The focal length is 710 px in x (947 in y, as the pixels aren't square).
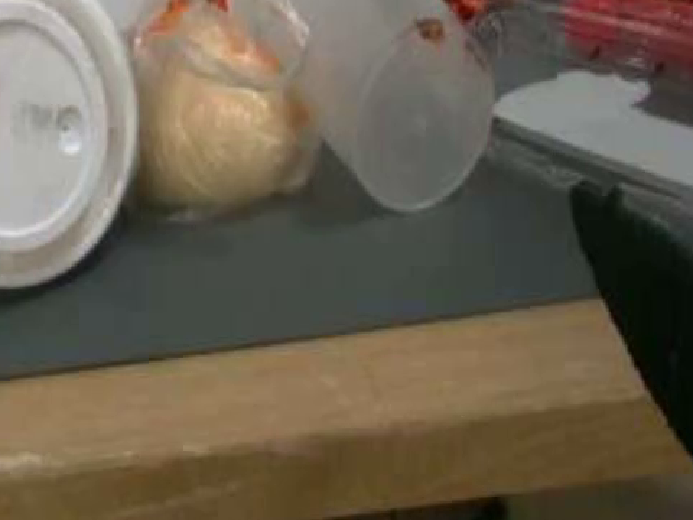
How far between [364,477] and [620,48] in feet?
0.777

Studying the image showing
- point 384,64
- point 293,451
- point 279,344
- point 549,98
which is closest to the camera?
point 293,451

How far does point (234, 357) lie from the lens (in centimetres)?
21.3

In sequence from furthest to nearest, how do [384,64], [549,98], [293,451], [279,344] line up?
[549,98] > [384,64] > [279,344] > [293,451]

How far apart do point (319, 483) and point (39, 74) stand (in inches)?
5.22

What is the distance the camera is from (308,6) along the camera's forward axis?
285 mm

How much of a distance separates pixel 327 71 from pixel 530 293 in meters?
0.094

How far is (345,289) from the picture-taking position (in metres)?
0.238

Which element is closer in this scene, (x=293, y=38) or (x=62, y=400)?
(x=62, y=400)

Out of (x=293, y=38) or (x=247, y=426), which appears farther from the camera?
(x=293, y=38)

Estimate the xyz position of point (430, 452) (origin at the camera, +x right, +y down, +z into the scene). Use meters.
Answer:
(0.021, 0.037, 0.195)

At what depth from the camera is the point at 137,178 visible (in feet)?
0.891

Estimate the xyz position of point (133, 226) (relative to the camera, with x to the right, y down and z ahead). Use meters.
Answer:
(-0.084, -0.009, 0.273)

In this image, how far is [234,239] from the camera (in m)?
0.264

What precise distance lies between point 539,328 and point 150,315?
4.67 inches

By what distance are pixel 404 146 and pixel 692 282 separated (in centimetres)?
17.0

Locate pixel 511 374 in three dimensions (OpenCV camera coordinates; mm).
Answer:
(44, 23, 206)

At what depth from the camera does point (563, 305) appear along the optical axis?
0.751 feet

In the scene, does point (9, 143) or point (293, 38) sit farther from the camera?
point (293, 38)

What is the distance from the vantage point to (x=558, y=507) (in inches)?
49.52

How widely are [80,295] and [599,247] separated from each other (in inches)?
6.93

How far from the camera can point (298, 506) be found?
193 mm

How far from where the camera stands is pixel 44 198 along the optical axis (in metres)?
0.225
